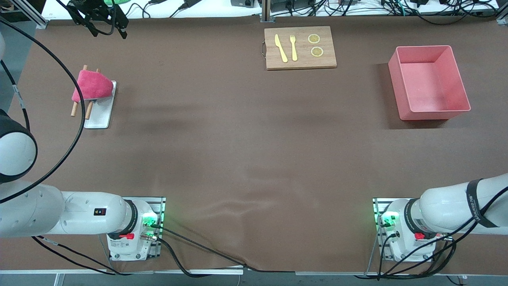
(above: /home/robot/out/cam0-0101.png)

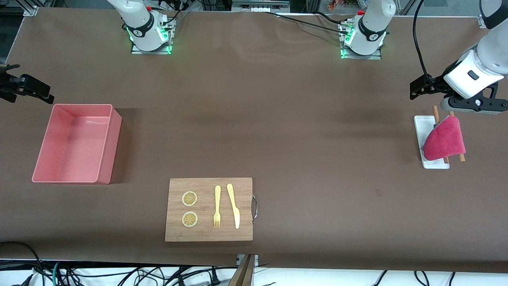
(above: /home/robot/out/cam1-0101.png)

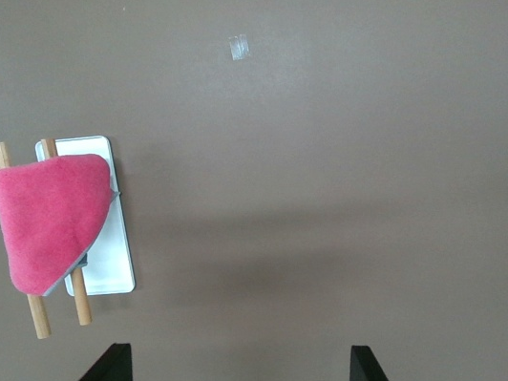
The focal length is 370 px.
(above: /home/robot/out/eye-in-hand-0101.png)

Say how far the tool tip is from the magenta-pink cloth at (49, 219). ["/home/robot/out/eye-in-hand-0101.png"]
37.7 cm
